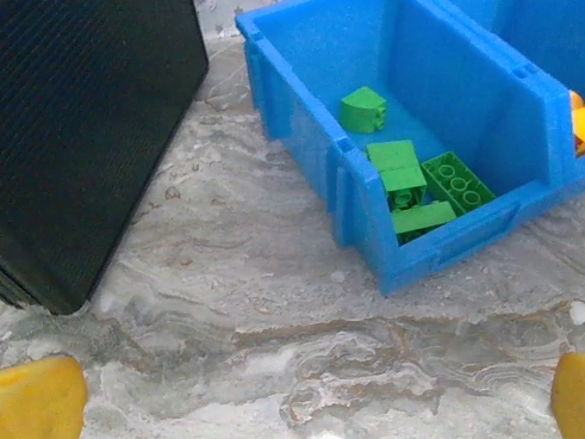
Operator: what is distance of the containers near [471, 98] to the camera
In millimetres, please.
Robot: 372 mm
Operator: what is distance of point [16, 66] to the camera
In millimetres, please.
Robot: 249 mm
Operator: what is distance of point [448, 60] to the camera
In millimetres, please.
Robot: 377 mm
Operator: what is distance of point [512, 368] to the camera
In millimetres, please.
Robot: 313 mm
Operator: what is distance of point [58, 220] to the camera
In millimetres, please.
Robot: 302 mm
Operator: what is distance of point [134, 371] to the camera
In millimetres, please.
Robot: 330 mm
